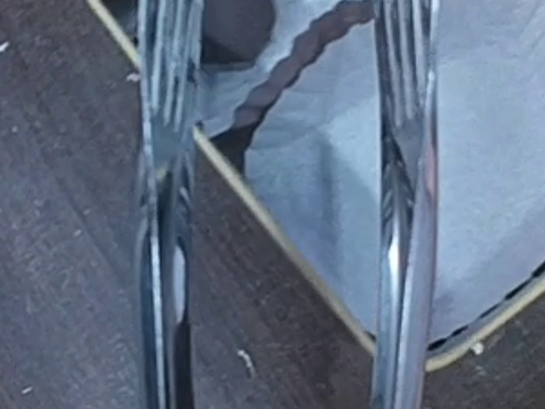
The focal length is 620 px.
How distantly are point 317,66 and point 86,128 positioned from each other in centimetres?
7.5

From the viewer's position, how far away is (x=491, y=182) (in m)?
0.151

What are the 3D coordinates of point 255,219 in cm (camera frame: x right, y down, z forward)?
(-0.5, 0.4, 16.4)

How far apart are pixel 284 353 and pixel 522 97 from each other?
92 millimetres

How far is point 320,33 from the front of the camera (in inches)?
5.19

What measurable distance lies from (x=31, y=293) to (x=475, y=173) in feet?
0.419

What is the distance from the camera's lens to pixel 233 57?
14.9cm

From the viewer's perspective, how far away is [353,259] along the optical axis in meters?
0.152

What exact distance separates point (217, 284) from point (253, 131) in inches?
1.68

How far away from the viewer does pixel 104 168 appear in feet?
0.563

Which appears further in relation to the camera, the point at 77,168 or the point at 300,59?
the point at 77,168

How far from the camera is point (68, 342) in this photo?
16.6 cm

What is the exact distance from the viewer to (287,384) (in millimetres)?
156

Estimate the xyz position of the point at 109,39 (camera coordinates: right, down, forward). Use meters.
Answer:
(-0.049, -0.050, 0.177)

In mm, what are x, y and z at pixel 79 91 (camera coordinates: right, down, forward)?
(-58, -34, 176)

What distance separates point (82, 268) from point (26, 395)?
4.2 cm

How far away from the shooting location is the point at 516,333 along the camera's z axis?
0.491ft

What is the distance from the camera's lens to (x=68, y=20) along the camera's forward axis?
7.10 inches

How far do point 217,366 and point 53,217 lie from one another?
6.4 centimetres

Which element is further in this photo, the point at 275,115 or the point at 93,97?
the point at 93,97
